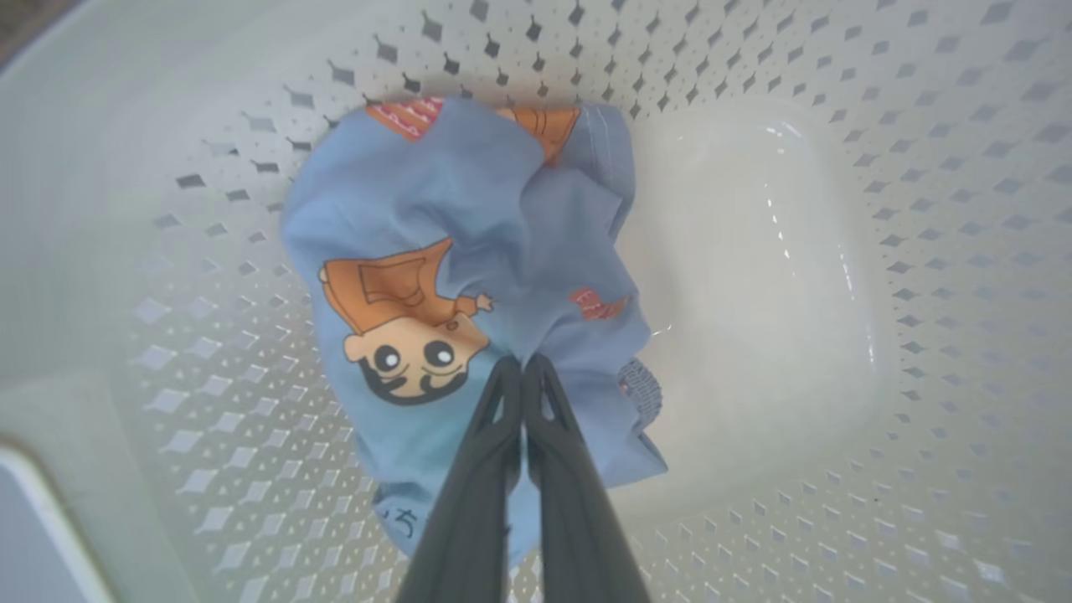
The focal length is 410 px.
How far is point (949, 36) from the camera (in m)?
0.114
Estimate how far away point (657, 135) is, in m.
0.190
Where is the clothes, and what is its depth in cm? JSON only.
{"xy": [451, 250], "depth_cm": 11.4}
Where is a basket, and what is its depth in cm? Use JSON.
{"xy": [837, 85], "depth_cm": 15.7}
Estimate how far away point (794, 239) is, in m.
0.191
